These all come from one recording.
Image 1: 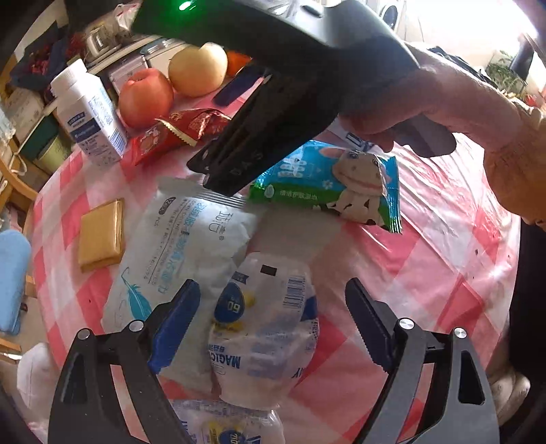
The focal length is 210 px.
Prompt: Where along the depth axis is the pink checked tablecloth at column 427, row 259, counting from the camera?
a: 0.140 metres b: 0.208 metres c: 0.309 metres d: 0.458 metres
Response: a

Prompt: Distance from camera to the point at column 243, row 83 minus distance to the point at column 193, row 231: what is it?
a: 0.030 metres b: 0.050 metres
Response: a

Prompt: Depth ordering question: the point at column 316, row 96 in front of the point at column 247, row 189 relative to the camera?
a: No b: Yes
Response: b

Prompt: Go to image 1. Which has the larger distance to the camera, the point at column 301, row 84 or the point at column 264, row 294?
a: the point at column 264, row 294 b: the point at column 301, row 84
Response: a

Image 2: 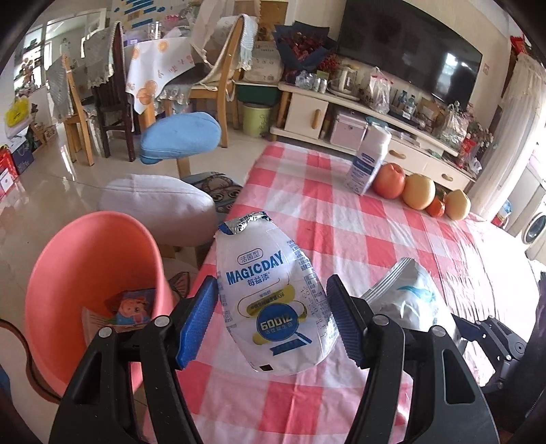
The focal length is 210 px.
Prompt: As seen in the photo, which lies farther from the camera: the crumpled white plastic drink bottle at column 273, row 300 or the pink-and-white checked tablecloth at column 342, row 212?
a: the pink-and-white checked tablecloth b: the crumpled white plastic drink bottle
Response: a

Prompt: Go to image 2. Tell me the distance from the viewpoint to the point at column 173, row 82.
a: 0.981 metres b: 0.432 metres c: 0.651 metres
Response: a

